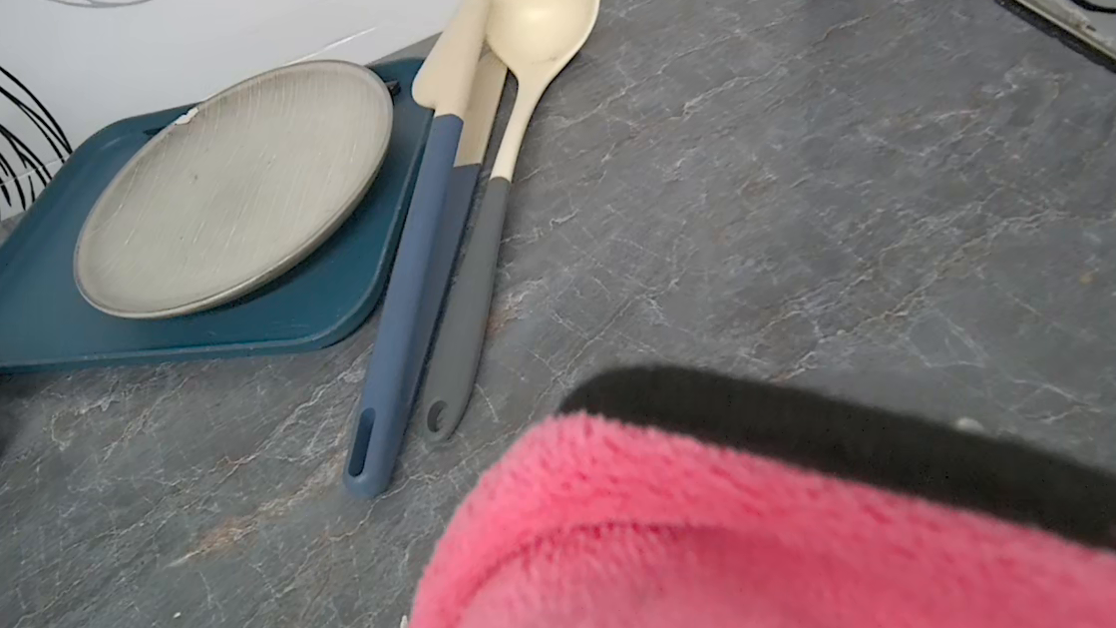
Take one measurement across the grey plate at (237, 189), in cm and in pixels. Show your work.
Actual size ≈ 20.0 cm
Edge pixels: (84, 298), (386, 86)
Apparent size = √((386 − 84)² + (298 − 86)²) = 369 px
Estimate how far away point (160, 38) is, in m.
0.492
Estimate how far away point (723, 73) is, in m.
0.360
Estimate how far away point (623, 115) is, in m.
0.364
